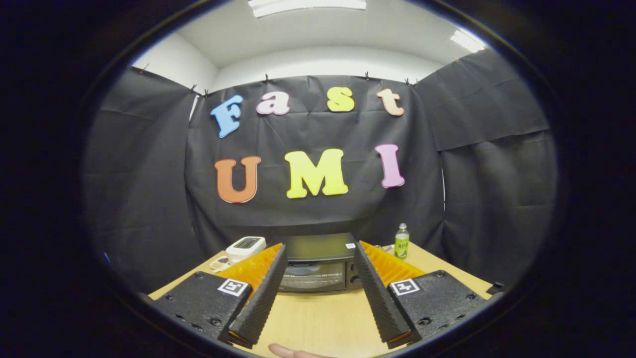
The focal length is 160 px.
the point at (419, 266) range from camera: 47 centimeters
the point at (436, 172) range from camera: 92 centimeters
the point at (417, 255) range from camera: 57 centimeters
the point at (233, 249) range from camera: 50 centimeters
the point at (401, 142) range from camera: 94 centimeters
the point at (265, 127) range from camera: 92 centimeters
